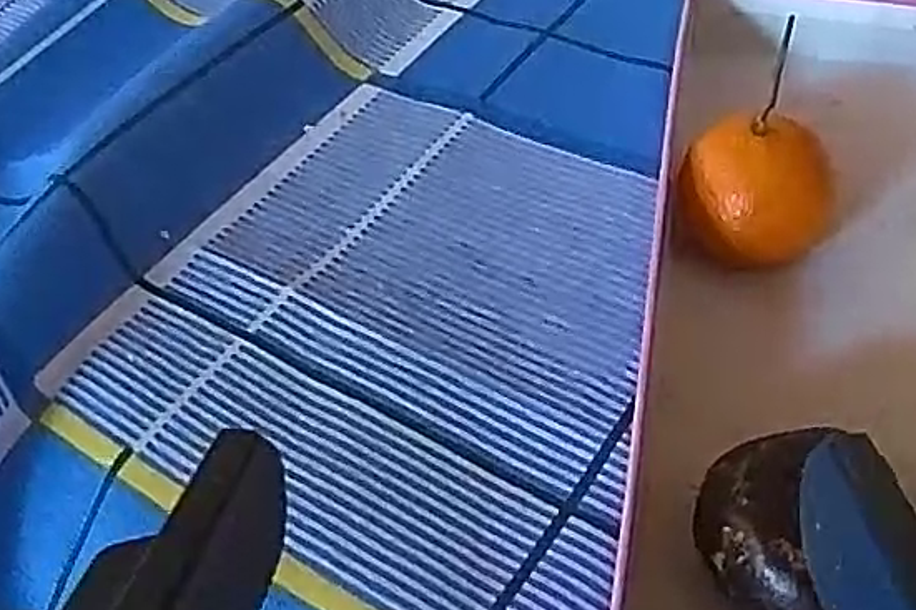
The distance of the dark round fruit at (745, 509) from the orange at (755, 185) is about 91 mm.
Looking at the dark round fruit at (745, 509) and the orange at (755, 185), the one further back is the orange.
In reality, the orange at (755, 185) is 40 mm wide.
